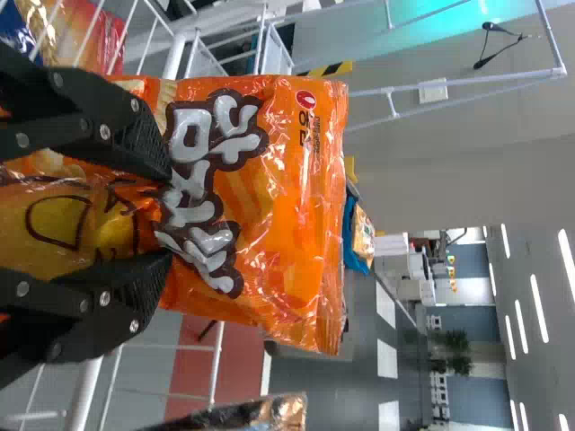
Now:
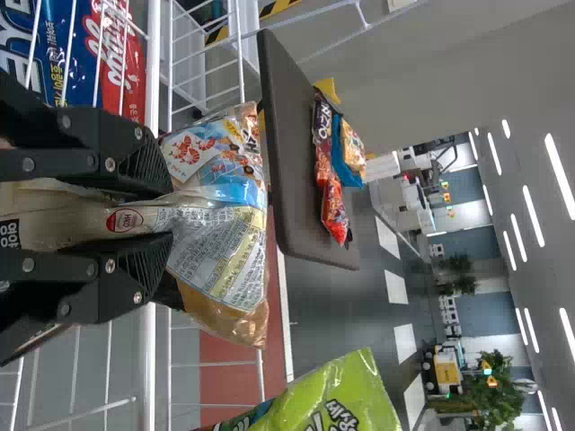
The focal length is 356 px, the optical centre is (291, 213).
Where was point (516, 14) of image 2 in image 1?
[547, 130]
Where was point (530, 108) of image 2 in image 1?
[550, 215]
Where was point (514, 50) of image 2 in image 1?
[541, 162]
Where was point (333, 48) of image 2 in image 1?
[358, 127]
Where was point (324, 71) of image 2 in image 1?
[346, 148]
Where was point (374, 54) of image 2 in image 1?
[398, 141]
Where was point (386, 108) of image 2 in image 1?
[403, 193]
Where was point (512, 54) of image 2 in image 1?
[539, 164]
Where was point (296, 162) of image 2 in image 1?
hidden
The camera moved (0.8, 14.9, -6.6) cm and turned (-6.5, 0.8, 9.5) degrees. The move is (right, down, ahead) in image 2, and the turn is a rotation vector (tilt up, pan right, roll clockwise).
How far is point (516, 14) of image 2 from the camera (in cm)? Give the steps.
Same point in image 1: (547, 130)
Lens distortion: small
Corrected for the turn = (547, 130) rotated by (6.5, -0.8, -9.5) degrees = (529, 45)
Disparity in y = 45 - 14 = 31 px
Pixels from centre = 45 - 213 = -168 px
Depth = (focal length · move down - pixels from centre · move ahead) / disparity = (356 · 14.9 - (-168) · (-6.6)) / 31 = (5304.4 - 1108.8) / 31 = 4195.6 / 31 = 135.3 cm
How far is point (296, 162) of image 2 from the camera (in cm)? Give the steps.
Same point in image 1: hidden, so can't triangulate
Depth ≈ 114.6 cm
